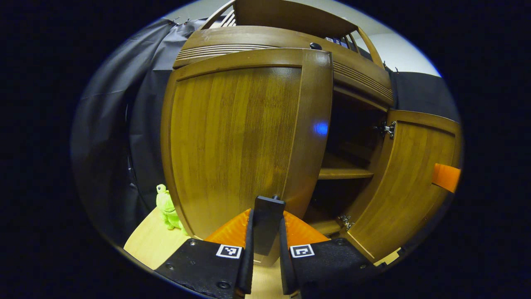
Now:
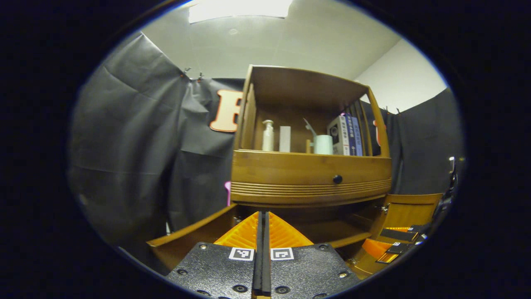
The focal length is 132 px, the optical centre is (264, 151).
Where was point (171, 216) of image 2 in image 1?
[132, 140]
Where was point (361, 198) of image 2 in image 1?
[356, 89]
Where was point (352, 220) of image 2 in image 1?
[342, 151]
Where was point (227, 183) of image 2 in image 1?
hidden
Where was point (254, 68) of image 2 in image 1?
out of view
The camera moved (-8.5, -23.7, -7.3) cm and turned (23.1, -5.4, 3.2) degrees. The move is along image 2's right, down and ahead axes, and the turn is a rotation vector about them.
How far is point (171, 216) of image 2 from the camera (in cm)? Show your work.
In image 1: (132, 140)
Lens distortion: too large to triangulate
Depth ≈ 50.4 cm
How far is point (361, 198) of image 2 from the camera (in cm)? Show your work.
In image 1: (356, 89)
Lens distortion: too large to triangulate
Depth ≈ 30.6 cm
